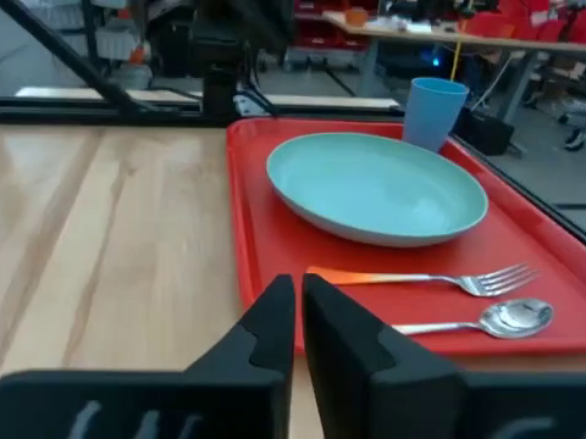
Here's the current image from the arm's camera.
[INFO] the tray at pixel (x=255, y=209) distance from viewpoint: 0.4 m
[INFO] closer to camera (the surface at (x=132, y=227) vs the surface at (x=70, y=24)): the surface at (x=132, y=227)
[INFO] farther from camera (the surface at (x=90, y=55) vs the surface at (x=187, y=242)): the surface at (x=90, y=55)
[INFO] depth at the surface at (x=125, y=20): 2.7 m
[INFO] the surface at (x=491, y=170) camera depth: 0.6 m
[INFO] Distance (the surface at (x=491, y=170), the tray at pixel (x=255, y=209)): 0.3 m
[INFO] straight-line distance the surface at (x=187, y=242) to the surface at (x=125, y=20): 2.9 m
